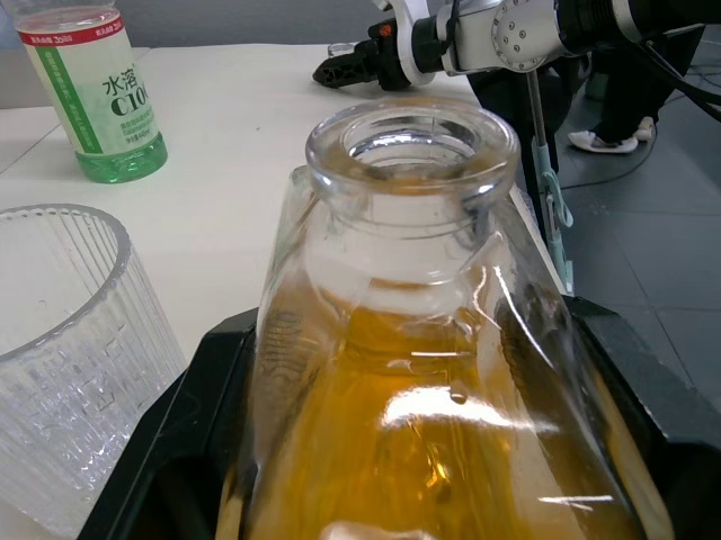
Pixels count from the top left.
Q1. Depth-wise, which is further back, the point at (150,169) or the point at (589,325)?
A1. the point at (150,169)

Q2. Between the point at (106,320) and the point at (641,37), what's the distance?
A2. around 0.370 m

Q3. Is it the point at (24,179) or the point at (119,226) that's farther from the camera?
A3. the point at (24,179)

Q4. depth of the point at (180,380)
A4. around 0.066 m

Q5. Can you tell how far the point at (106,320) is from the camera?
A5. around 0.109 m

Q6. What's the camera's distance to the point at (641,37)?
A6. around 0.306 m

